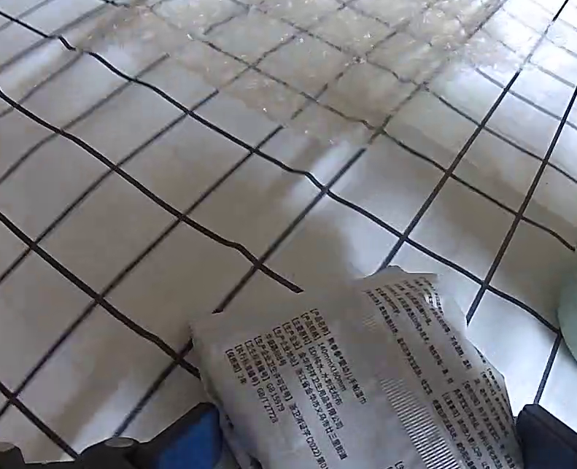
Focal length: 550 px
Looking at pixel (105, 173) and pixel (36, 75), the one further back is pixel (36, 75).
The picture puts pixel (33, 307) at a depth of 18 cm.
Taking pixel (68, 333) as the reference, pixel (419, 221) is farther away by 5 cm.
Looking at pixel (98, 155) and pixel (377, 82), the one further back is pixel (377, 82).
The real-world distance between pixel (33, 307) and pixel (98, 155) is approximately 7 cm.
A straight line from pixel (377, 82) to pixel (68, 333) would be 19 cm long.
